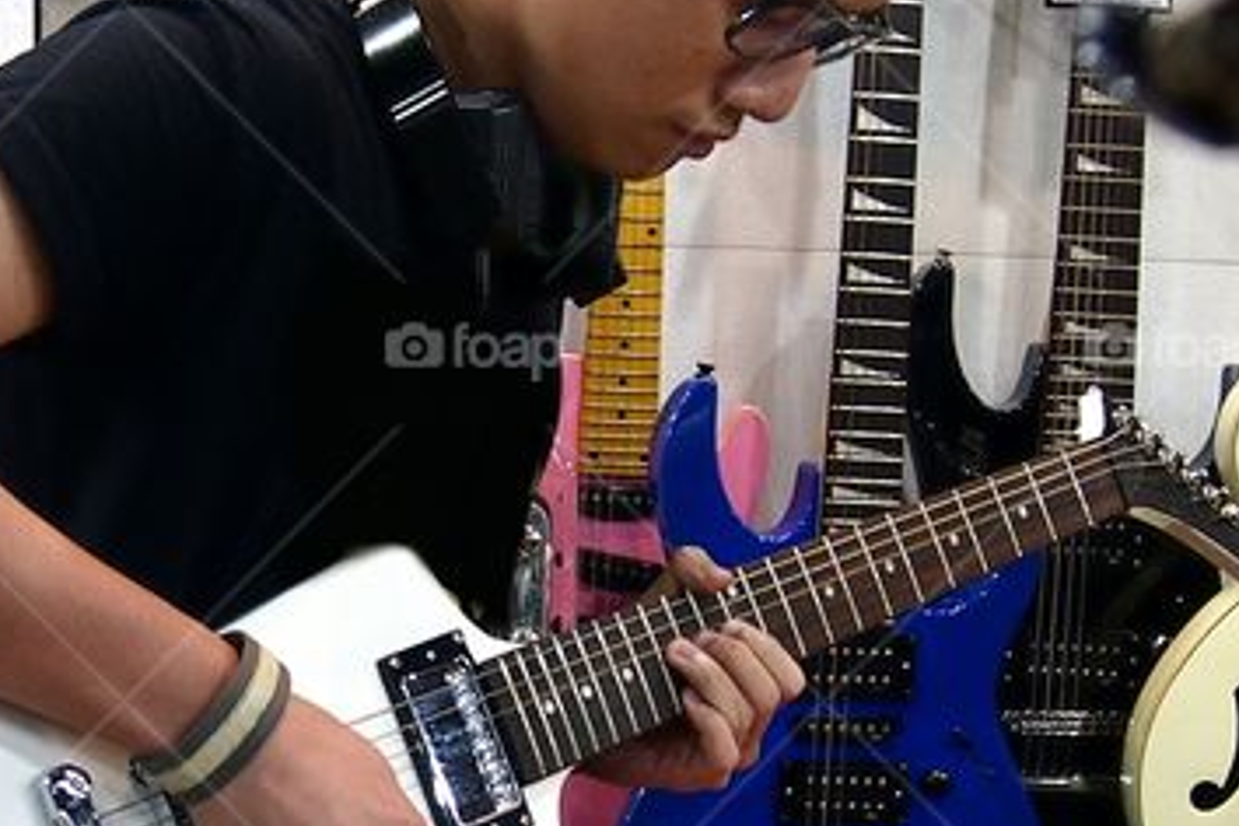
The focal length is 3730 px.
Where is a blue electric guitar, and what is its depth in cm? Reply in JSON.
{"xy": [880, 708], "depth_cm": 248.4}
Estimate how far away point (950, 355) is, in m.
2.580
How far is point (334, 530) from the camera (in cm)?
174.3
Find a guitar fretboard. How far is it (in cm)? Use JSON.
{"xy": [792, 600], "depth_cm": 187.6}
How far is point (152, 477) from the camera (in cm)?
166.9
